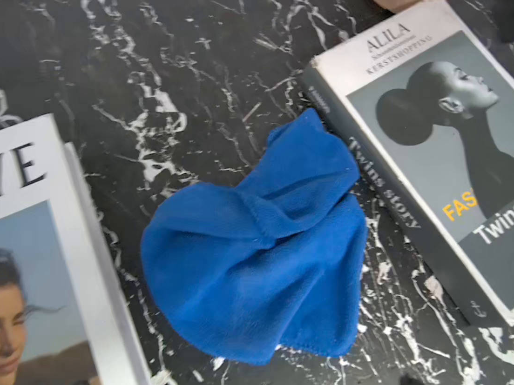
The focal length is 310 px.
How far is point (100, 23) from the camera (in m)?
0.326
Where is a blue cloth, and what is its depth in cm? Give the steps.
Position in the image: (257, 257)
Opposite edges: (173, 329), (361, 209)
Size in pixels = √((361 − 173)² + (329 − 209)²) = 223 px
Actual size ≈ 17.2 cm
Distance from the camera = focal length × actual size ÷ size in pixels = 310 × 17.2 ÷ 223 = 23.9 cm
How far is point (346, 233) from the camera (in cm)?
25.5
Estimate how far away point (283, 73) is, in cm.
33.1
